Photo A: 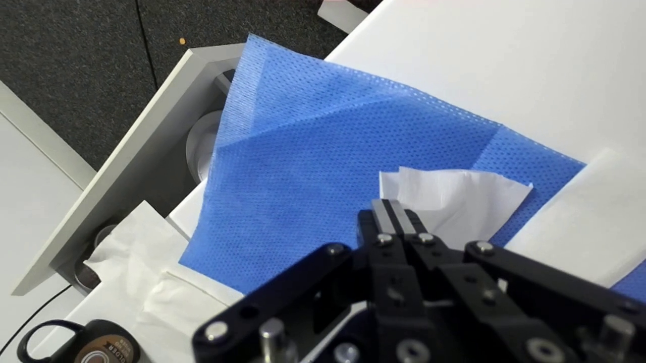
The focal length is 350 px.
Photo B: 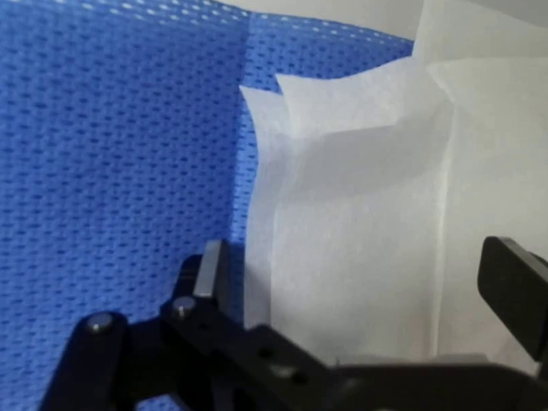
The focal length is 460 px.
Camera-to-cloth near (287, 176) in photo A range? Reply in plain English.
Roughly 29.0 cm from the viewpoint.

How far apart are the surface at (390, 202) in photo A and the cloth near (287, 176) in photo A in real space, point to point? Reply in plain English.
It comes to 13.6 cm.

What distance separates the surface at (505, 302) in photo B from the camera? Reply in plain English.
Roughly 14.7 cm.

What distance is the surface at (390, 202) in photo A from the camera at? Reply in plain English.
Roughly 16.9 cm.

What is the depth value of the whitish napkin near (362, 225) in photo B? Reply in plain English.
The camera is 18.3 cm from the whitish napkin near (362, 225) in photo B.

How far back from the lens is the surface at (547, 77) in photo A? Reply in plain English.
22.3 cm or so.

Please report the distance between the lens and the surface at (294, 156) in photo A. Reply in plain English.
27.9 cm, roughly.

